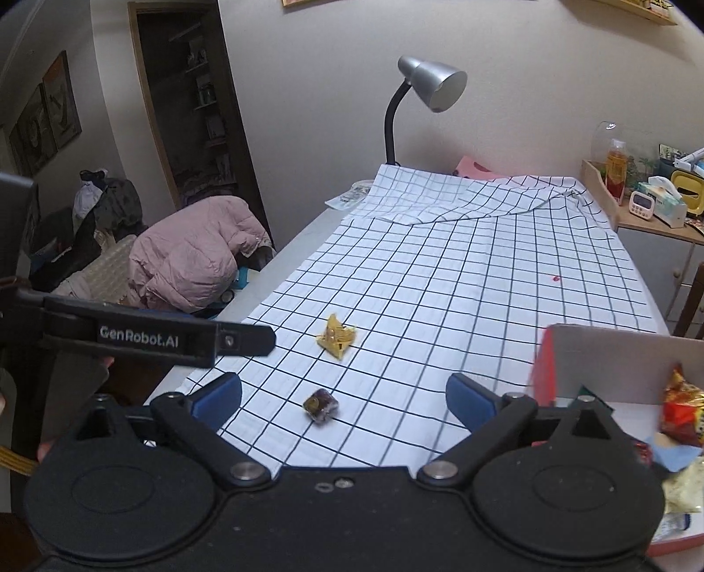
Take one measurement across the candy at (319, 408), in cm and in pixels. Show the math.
True size ≈ 3.5 cm
Opposite edges: (310, 417), (333, 396)
Apparent size = √((333 − 310)² + (417 − 396)²) = 31 px
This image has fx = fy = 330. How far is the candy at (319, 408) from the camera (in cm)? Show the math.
Depth = focal length × true size ÷ apparent size = 330 × 3.5 ÷ 31 = 37.3 cm
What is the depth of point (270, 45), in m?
0.92
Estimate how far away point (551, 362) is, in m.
0.25
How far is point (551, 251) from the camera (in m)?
0.57
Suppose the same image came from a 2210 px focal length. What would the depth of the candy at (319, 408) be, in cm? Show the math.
Depth = focal length × true size ÷ apparent size = 2210 × 3.5 ÷ 31 = 249.5 cm
